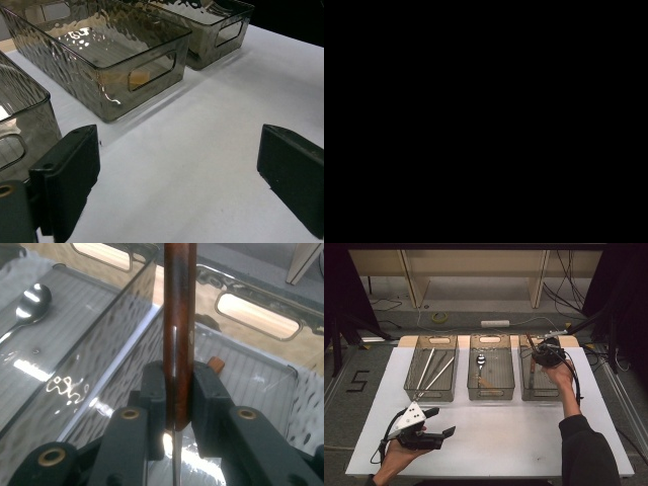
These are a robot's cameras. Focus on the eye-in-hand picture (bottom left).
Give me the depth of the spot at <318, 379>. 20.8 centimeters.
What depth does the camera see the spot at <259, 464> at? 5.0 centimeters.
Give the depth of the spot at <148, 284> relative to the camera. 23.0 centimeters.
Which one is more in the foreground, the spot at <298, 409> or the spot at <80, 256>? The spot at <298, 409>.
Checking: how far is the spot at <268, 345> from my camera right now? 24.8 centimeters.
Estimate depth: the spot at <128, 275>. 26.3 centimeters.
